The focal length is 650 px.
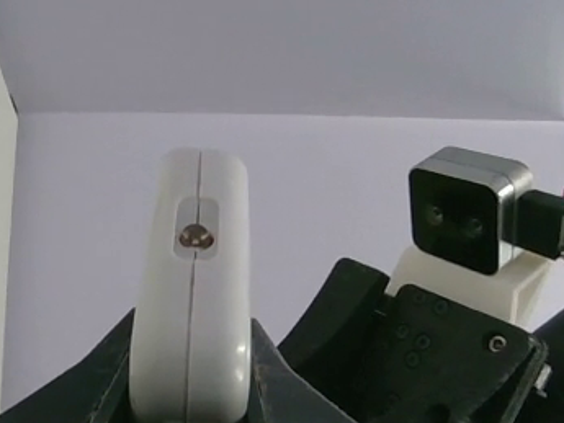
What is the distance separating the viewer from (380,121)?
1096 mm

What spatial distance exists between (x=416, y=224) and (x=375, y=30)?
0.670 meters

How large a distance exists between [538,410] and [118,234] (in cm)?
74.4

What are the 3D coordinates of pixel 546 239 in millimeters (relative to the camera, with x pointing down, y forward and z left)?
(11, 245, -97)

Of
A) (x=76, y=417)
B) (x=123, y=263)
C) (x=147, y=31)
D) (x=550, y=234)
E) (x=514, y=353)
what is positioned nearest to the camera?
(x=76, y=417)

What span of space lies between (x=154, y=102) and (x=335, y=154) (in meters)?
0.300

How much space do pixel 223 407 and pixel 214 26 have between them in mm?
816

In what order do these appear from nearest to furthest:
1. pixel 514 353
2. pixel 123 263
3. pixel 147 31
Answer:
pixel 514 353 < pixel 147 31 < pixel 123 263

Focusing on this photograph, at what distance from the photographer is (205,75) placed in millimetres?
948

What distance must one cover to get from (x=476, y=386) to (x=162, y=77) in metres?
0.806

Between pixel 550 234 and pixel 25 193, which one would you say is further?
pixel 25 193

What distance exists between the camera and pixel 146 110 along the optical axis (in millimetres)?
1013

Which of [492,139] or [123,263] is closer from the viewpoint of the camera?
[123,263]

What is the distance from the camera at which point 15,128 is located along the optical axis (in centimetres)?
92.7

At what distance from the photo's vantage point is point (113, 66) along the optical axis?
2.969 feet

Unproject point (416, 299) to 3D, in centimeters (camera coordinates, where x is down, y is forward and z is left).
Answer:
(3.4, 25.2, -5.1)

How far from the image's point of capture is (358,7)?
33.41 inches

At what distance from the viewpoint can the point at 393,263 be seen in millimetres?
999

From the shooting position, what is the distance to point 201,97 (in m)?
0.995

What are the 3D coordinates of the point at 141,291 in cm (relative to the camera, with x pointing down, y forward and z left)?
(1.2, 9.5, 2.1)

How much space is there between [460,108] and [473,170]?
2.907ft

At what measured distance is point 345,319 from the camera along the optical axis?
0.246m

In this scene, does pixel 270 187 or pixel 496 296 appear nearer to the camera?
pixel 496 296
